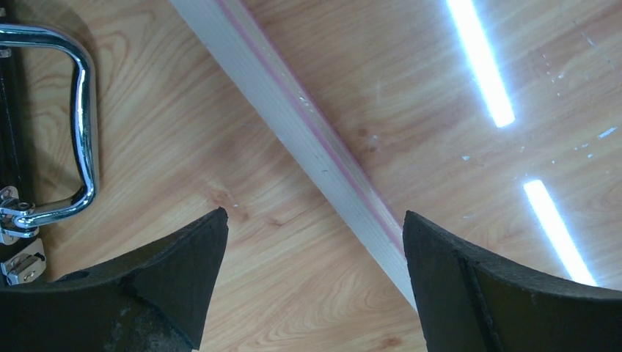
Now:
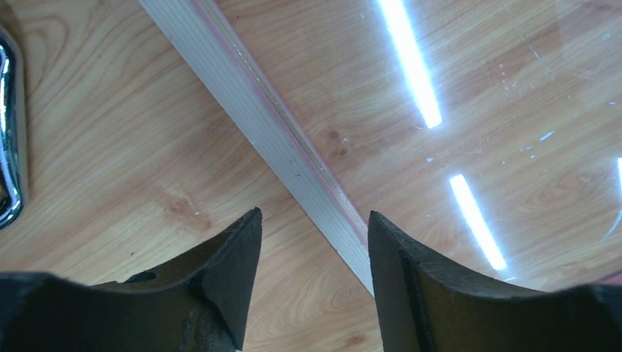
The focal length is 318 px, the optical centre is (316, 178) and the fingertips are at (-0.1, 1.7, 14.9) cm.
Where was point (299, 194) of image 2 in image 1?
[327, 191]
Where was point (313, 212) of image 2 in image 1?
[342, 208]
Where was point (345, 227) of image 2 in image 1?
[374, 225]
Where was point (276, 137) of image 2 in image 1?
[304, 134]
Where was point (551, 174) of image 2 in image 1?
[615, 176]
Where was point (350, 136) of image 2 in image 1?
[379, 133]
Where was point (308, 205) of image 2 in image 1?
[337, 202]
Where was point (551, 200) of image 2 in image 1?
[615, 206]
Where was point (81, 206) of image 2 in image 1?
[139, 195]
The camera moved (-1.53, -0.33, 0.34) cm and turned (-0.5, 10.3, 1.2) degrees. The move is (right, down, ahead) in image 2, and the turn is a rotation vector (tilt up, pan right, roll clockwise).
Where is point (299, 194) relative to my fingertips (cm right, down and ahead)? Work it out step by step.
Match in image 1: (327, 191)
Lens distortion: small
With the camera's turn undone = (327, 191) rotated by (0.5, -10.3, -1.2) degrees = (270, 189)
Disparity in x = 270 − 299 = -29 px
Pixels from centre = 270 − 316 = -46 px
Depth = (focal length × move right − pixels from centre × move ahead) / disparity = (318 × (-1.53) − (-46) × 0.34) / (-29) = (-486.54 − (-15.64)) / (-29) = -470.9 / (-29) = 16.2 cm
Right of the camera = (x − centre x) × depth / focal length = (299 − 316) × 16.2 / 318 = -0.9 cm
Down from the camera = (y − centre y) × depth / focal length = (194 − 178) × 16.2 / 318 = 0.8 cm
From the fingertips = (right, down, depth) − fingertips = (-0.9, 0.8, 16.2) − (-0.1, 1.7, 14.9) = (-0.8, -0.9, 1.3) cm
Between the fingers? no
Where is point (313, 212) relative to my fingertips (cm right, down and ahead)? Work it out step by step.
Match in image 1: (342, 208)
Lens distortion: small
With the camera's turn undone = (342, 208) rotated by (0.5, -10.3, -1.2) degrees = (285, 205)
Disparity in x = 285 − 313 = -28 px
Pixels from centre = 285 − 316 = -31 px
Depth = (focal length × move right − pixels from centre × move ahead) / disparity = (318 × (-1.53) − (-31) × 0.34) / (-28) = (-486.54 − (-10.54)) / (-28) = -476 / (-28) = 17.0 cm
Right of the camera = (x − centre x) × depth / focal length = (313 − 316) × 17.0 / 318 = -0.2 cm
Down from the camera = (y − centre y) × depth / focal length = (212 − 178) × 17.0 / 318 = 1.8 cm
From the fingertips = (right, down, depth) − fingertips = (-0.2, 1.8, 17.0) − (-0.1, 1.7, 14.9) = (-0.1, 0.1, 2.1) cm
Between the fingers? maybe
